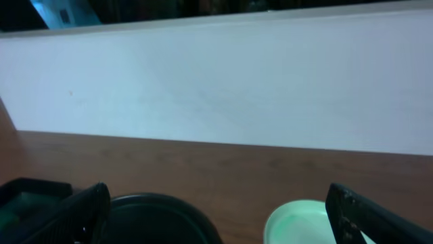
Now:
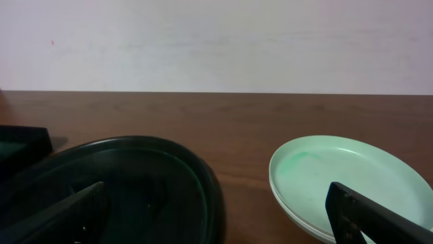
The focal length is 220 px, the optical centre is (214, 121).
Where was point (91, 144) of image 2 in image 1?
[114, 199]
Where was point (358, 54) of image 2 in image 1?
[339, 119]
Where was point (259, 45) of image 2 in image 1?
[256, 107]
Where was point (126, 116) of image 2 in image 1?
[137, 167]
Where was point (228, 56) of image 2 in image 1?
[229, 114]
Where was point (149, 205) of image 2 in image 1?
out of view
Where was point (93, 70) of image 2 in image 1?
[106, 118]
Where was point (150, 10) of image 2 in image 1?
[162, 73]
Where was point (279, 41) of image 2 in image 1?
[273, 104]
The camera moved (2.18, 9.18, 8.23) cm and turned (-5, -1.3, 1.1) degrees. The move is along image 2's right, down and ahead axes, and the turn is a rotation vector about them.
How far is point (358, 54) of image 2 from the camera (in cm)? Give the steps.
Same point in image 1: (339, 119)
Lens distortion: small
Without the rotation = (339, 119) rotated by (5, 1.3, -1.1) degrees = (346, 97)
Parallax in y = 97 − 54 = 43 px
Pixels from centre = 97 − 121 = -24 px
Depth = (focal length × move down − pixels from centre × move ahead) ÷ parallax = (220 × 9.18 − (-24) × 8.23) ÷ 43 = (2019.6 − (-197.52)) ÷ 43 = 2217.12 ÷ 43 = 51.6 cm
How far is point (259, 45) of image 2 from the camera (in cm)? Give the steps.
Same point in image 1: (256, 107)
Lens distortion: small
Without the rotation = (256, 107) rotated by (5, 1.3, -1.1) degrees = (261, 87)
Parallax in y = 87 − 45 = 42 px
Pixels from centre = 87 − 121 = -34 px
Depth = (focal length × move down − pixels from centre × move ahead) ÷ parallax = (220 × 9.18 − (-34) × 8.23) ÷ 42 = (2019.6 − (-279.82)) ÷ 42 = 2299.42 ÷ 42 = 54.7 cm
